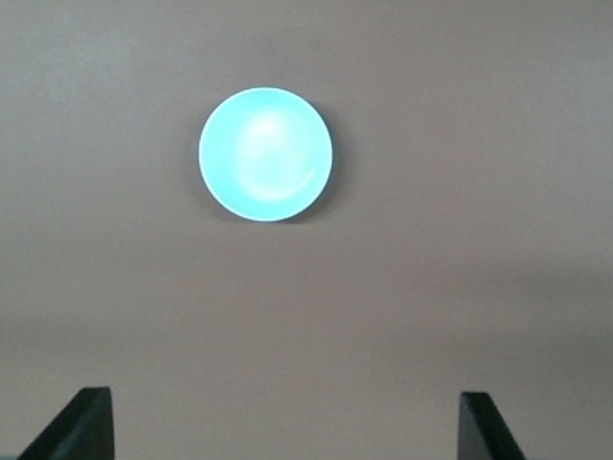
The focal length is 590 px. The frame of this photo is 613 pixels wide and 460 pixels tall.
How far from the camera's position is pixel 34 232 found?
602 mm

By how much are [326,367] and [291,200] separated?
17.3cm

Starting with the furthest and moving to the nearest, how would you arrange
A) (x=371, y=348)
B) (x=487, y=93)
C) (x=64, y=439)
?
(x=371, y=348) → (x=487, y=93) → (x=64, y=439)

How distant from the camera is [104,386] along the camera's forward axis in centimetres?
61.8

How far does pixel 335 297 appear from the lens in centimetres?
58.9

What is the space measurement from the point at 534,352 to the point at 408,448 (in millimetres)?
159

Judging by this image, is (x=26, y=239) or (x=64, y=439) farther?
(x=26, y=239)

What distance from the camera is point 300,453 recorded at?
61.3 cm

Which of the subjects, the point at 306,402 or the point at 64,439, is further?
the point at 306,402

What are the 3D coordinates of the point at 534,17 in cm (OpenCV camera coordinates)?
(21.8, -20.2, 53.8)

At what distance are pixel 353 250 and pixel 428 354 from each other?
127 millimetres

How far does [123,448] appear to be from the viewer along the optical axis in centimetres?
62.6

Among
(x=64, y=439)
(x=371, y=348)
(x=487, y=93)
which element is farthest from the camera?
(x=371, y=348)

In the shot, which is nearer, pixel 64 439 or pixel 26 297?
pixel 64 439

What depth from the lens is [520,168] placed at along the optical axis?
559mm

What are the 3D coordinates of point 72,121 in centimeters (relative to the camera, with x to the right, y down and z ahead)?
(-23.1, -10.8, 58.4)

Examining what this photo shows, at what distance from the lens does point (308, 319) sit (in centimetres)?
59.4

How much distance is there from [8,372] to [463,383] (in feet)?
1.518

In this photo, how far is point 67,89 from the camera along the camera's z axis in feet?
1.903

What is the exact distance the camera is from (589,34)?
53.7cm

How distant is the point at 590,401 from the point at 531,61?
1.117ft

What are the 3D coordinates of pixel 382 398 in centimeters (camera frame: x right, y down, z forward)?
(7.7, 16.8, 59.9)

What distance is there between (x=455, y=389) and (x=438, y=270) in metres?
0.121
